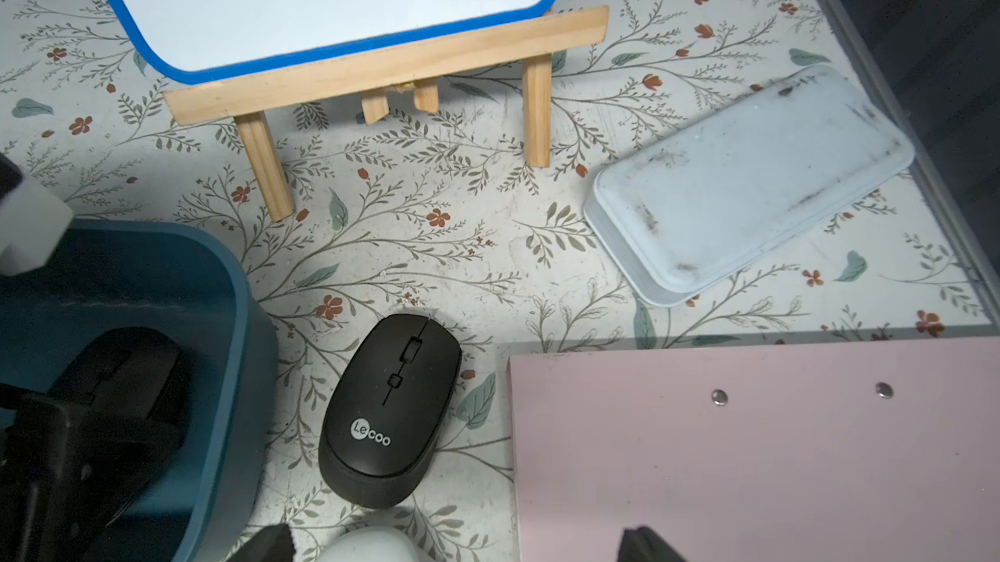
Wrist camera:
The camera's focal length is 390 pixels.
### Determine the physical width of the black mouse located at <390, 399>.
56 mm

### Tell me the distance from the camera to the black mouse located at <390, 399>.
198 mm

